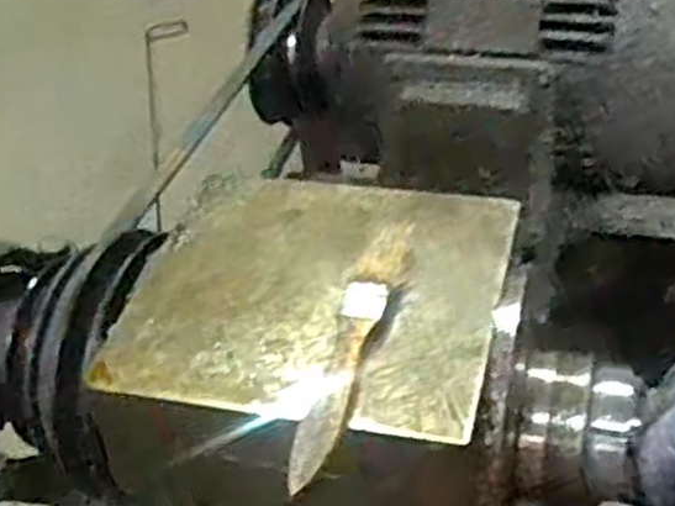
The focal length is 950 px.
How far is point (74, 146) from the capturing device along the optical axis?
164.1 cm

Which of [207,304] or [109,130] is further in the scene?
[109,130]

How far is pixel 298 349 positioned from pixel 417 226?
0.311 feet

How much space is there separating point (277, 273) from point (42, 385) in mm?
131

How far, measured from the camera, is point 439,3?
0.695 meters

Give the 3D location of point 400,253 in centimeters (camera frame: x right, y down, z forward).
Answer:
(3.0, 0.0, 45.3)

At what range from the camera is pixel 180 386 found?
1.372 ft

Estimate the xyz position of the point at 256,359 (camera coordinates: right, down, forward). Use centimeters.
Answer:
(-3.6, 4.7, 42.2)

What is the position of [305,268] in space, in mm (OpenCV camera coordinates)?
(-15, 8, 462)

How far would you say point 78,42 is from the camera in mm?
1611

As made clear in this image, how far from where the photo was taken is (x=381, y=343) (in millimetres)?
415

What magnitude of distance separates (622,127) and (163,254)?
1.216 ft

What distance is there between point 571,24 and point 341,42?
0.179m

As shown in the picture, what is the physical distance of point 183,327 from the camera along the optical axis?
1.464 feet

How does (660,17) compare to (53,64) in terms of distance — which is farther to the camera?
(53,64)

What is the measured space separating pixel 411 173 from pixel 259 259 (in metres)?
0.240

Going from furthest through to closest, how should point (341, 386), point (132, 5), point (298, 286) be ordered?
point (132, 5), point (298, 286), point (341, 386)

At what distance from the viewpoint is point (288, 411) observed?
1.293ft

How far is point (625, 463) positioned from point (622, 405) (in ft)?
0.087

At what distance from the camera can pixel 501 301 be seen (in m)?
0.431

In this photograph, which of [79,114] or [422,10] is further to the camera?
[79,114]

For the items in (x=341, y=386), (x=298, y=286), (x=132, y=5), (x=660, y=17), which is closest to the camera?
(x=341, y=386)

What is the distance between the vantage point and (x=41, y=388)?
47.7 centimetres
